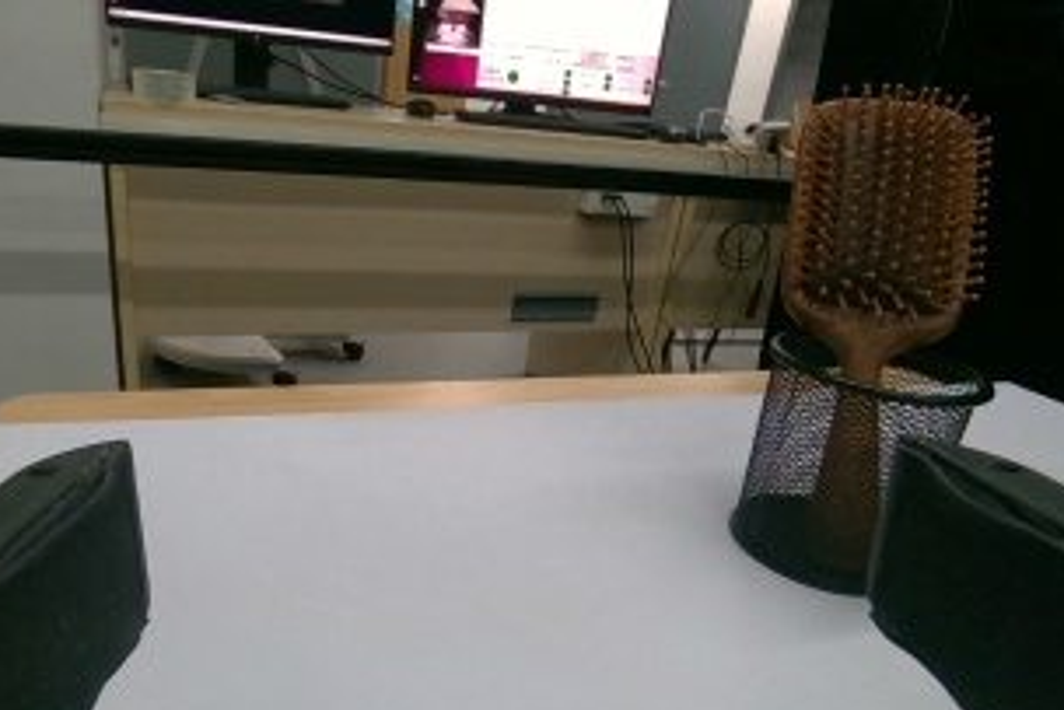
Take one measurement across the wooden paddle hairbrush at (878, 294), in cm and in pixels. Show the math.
True span: about 23.5 cm
Opposite edges: (848, 567), (902, 87)
Apparent span = sqrt((902 - 848)^2 + (567 - 87)^2) = 483 px
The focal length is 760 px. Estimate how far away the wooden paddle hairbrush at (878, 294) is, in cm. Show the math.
Depth = focal length * true span / apparent span = 760 * 23.5 / 483 = 37.0 cm
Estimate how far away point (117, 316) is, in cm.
137.9
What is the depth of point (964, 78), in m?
1.22
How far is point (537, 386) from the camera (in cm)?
59.5
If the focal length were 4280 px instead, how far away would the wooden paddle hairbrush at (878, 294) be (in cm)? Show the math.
Depth = focal length * true span / apparent span = 4280 * 23.5 / 483 = 208.2 cm
